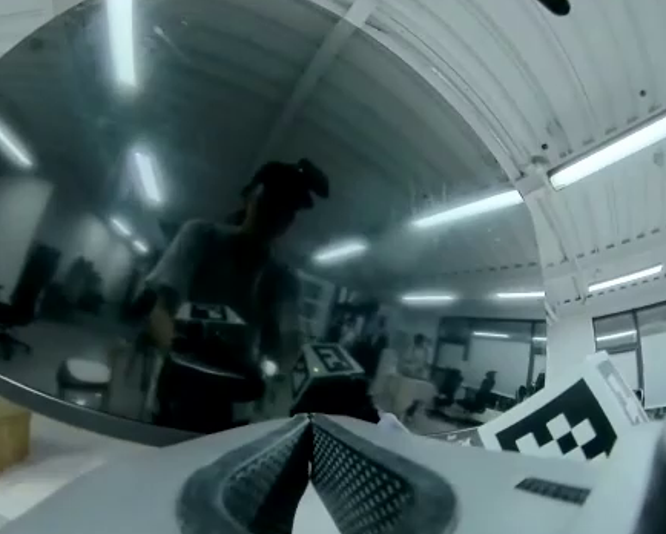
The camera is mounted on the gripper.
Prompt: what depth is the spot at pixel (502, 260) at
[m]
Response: Close to 2.95m.

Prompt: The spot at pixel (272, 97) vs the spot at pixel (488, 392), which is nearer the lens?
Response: The spot at pixel (272, 97) is closer.

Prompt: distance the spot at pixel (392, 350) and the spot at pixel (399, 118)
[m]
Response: Roughly 3.08m.

